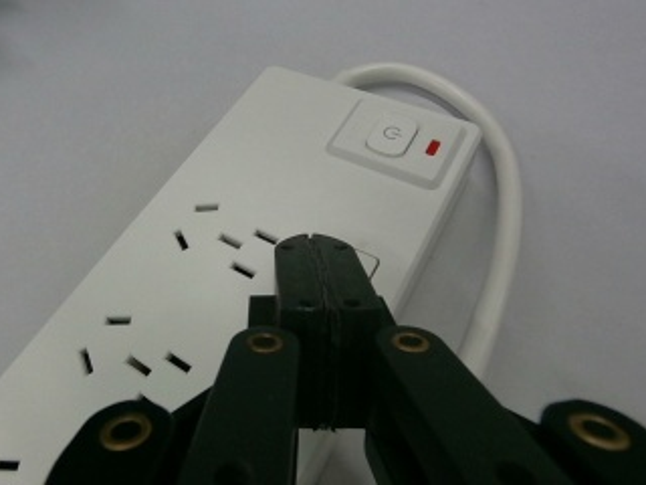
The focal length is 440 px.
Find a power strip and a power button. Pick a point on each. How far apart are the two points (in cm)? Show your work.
Power strip: pixel (330, 160), depth ≈ 14.5 cm
Power button: pixel (392, 136), depth ≈ 14.4 cm
Difference across the image ≈ 2.2 cm
Depth difference = 14.5 - 14.4 = 0.1 cm
Total distance = sqrt(difference across the image^2 + depth difference^2) = sqrt(2.2^2 + 0.1^2) = 2.2 cm
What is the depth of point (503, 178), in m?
0.148
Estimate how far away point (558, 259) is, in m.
0.142
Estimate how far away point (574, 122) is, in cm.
17.0
